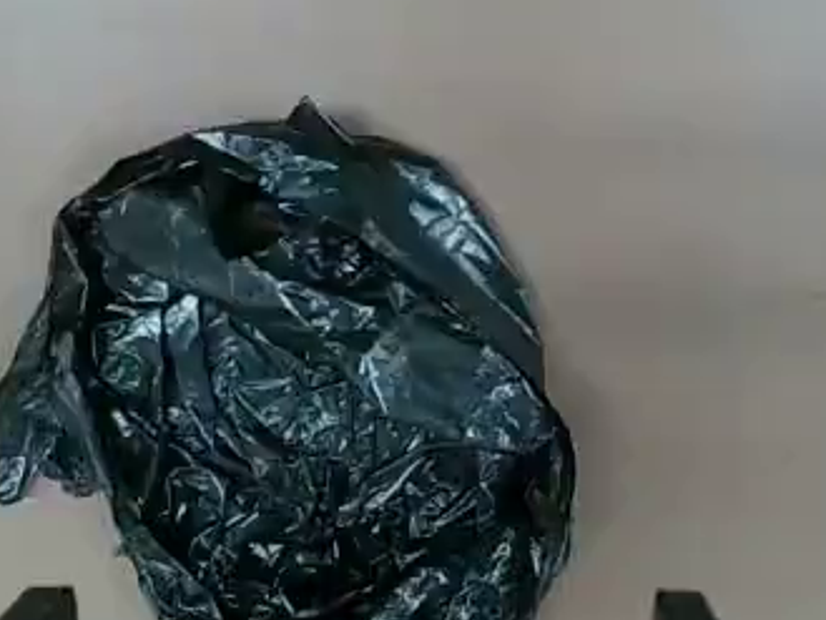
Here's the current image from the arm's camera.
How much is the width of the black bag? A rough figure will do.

Approximately 37 cm.

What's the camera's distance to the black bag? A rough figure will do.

Around 63 cm.

